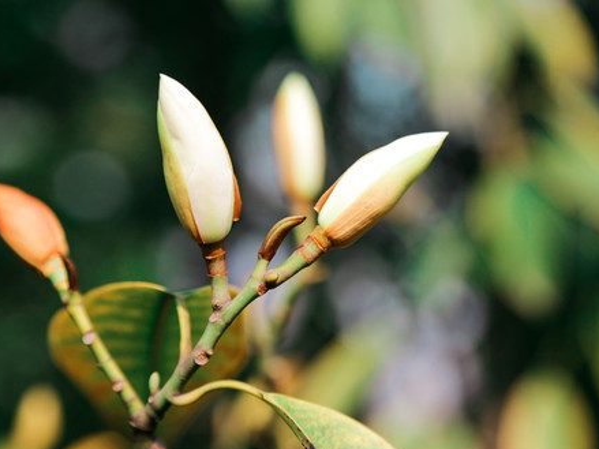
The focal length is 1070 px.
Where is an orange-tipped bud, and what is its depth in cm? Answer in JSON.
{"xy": [299, 139], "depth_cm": 31.3}
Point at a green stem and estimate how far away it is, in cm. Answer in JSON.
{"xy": [104, 356], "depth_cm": 24.3}
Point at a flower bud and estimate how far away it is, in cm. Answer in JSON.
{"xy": [195, 165], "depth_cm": 22.9}
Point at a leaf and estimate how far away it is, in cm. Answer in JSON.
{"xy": [141, 345], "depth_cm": 26.8}
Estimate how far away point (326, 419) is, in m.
0.24
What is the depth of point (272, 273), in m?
0.23
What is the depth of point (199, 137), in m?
0.23
